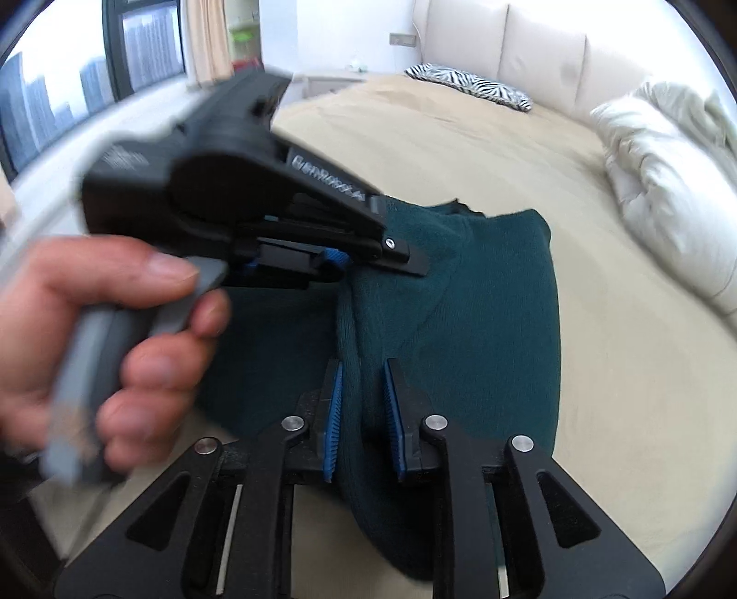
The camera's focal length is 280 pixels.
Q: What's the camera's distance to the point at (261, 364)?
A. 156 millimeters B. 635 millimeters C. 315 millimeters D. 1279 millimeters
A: A. 156 millimeters
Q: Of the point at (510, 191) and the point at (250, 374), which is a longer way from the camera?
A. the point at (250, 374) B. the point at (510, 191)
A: B. the point at (510, 191)
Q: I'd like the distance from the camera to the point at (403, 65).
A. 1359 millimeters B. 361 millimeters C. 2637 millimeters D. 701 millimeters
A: A. 1359 millimeters
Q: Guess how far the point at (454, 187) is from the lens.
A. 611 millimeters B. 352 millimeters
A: B. 352 millimeters
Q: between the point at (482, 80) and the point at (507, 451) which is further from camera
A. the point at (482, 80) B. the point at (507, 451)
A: A. the point at (482, 80)
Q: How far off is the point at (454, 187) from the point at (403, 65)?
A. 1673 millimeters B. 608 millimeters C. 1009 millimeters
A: A. 1673 millimeters
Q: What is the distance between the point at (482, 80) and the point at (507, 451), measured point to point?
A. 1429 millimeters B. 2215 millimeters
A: A. 1429 millimeters
